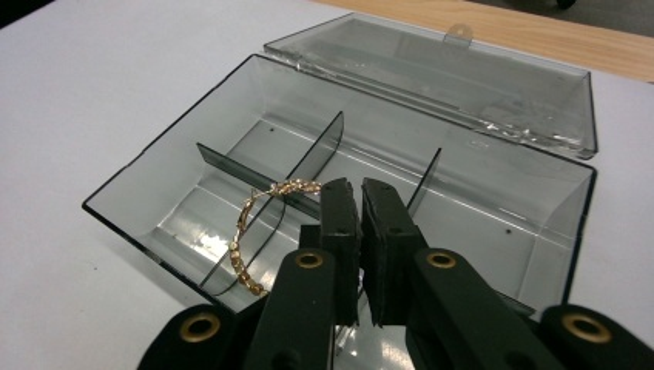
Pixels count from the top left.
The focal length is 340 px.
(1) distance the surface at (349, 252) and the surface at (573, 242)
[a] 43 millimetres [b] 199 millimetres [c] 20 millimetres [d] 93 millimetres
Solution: d
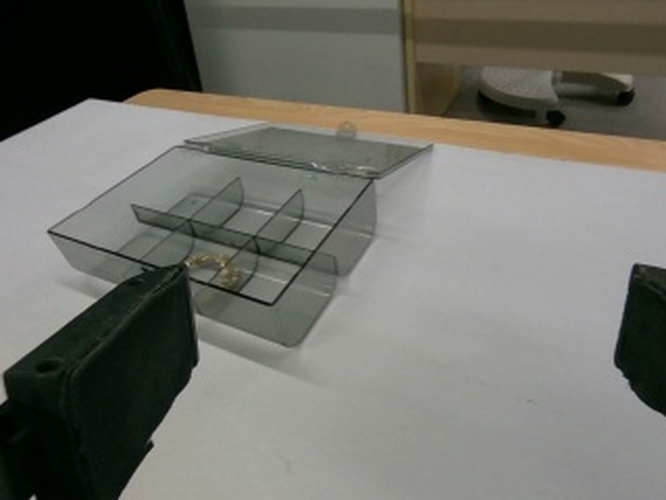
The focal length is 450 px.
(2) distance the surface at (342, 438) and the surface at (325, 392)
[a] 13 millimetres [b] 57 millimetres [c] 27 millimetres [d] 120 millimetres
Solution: c
